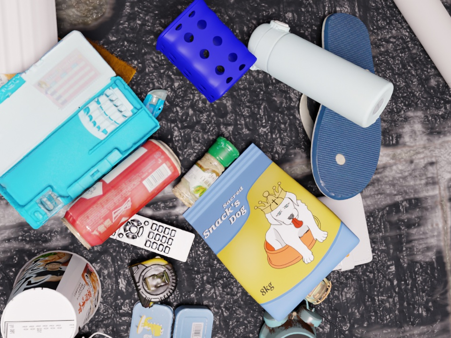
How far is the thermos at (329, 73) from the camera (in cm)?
59.4
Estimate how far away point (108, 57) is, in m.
0.61
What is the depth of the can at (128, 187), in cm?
59.0
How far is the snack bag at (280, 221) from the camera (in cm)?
61.4
